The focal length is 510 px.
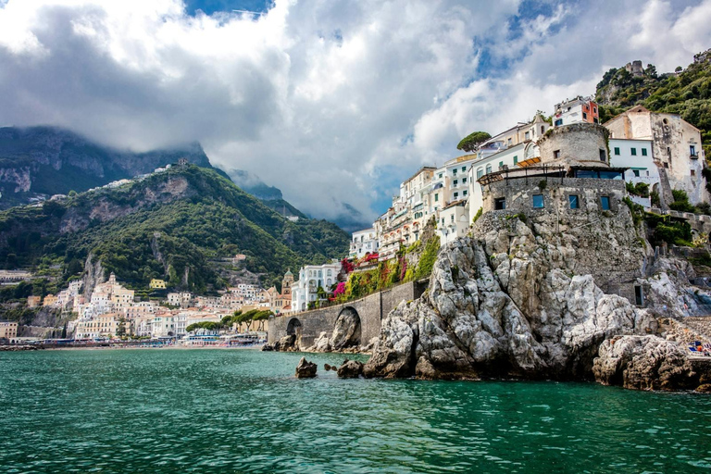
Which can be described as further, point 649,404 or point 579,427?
point 649,404

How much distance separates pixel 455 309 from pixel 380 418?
51.0 feet

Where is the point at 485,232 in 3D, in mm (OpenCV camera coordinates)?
(10481, -336, 41438)

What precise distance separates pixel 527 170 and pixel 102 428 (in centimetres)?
3709

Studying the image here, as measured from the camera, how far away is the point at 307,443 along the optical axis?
1772cm

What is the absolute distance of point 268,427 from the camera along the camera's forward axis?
2056 centimetres

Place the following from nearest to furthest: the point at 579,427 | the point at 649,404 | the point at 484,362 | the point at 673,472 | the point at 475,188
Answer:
1. the point at 673,472
2. the point at 579,427
3. the point at 649,404
4. the point at 484,362
5. the point at 475,188

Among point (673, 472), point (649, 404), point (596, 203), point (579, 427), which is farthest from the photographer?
point (596, 203)

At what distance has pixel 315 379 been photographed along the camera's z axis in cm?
3684

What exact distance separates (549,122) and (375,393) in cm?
4243

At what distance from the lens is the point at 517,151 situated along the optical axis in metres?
53.0

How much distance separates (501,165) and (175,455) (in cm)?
4601

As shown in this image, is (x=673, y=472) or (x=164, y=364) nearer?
(x=673, y=472)

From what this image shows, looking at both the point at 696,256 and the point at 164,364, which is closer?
the point at 696,256

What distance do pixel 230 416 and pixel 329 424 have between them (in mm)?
5257

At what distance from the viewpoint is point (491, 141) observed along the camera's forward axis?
6750 cm

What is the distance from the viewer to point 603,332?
3372 cm

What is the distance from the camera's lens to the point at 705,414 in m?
21.4

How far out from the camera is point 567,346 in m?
34.6

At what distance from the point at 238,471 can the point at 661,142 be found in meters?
54.3

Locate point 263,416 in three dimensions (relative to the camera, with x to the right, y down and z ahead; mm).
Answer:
(-4134, 8039, 23078)

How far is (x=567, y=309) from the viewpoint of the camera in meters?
36.2

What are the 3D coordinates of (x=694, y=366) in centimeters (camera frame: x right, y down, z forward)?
(1851, 704, 2805)
